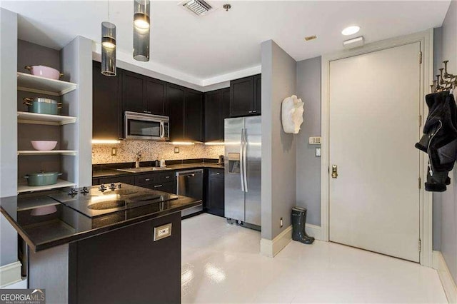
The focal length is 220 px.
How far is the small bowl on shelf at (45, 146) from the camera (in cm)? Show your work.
Opposite edges: (31, 142), (57, 143)
True span ≈ 29.7 cm
Span in the image = √((57 - 31)² + (143 - 142)²) = 26 px
Distance from the camera = focal length × true span / span in the image = 220 × 29.7 / 26 = 251.3 cm
